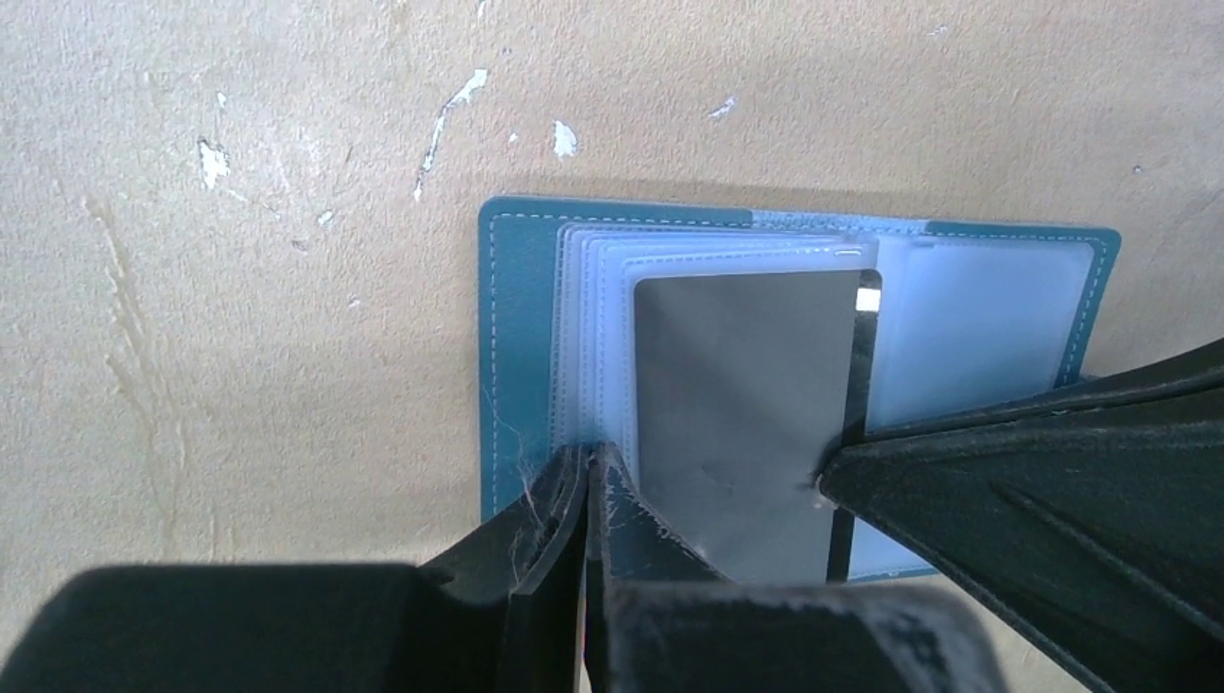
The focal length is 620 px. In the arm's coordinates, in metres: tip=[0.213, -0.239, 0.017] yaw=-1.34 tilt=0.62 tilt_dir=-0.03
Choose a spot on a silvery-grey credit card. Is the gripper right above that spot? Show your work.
Silvery-grey credit card: at (754, 340)
Going straight down, the gripper lands at: (585, 445)
Error right in the image ≈ 0.039 m
Error up in the image ≈ 0.028 m
Image right, in the arm's axes = (cos(yaw), sin(yaw)) = (cos(-1.34), sin(-1.34)) = (0.229, -0.973)
Image up, in the arm's axes = (-sin(yaw), cos(yaw)) = (0.973, 0.229)
Move = error right * image right + error up * image up = 0.039 * (0.229, -0.973) + 0.028 * (0.973, 0.229) = (0.036, -0.032) m
Target = tip + move = (0.213, -0.239) + (0.036, -0.032) = (0.249, -0.271) m
Length of the move = sqrt(0.036^2 + (-0.032)^2) = 0.048 m
Lined up (within 0.02 m)? 0.048 >= 0.02, so no
